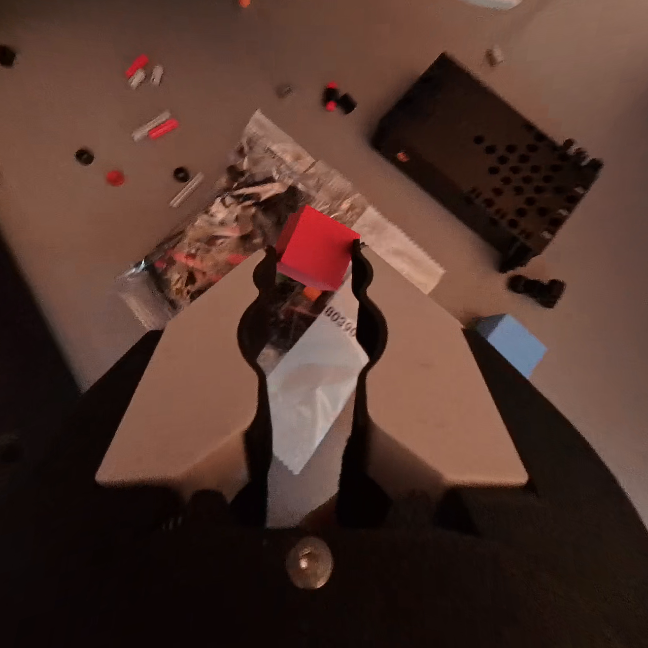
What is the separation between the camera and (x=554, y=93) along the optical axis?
0.759ft

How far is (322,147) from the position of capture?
0.700ft

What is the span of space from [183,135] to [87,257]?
82 mm

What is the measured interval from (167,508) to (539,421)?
6.5cm

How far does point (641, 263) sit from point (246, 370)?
25.0cm

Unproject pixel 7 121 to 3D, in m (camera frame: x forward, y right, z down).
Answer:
(0.194, -0.166, -0.107)

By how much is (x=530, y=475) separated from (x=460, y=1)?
0.281 m

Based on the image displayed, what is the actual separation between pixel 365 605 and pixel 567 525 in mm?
33

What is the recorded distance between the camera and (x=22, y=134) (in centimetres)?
19.4

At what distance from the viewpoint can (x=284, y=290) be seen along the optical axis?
19.7 centimetres

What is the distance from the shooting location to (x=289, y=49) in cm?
21.5

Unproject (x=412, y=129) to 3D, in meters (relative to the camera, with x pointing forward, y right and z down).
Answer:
(0.194, 0.045, -0.100)

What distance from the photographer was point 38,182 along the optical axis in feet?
0.636

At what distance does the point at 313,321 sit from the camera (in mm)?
199

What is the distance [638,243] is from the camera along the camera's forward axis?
0.230m

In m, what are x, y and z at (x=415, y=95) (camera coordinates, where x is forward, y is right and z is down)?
(0.196, 0.047, -0.119)

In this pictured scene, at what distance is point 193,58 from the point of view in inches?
8.18
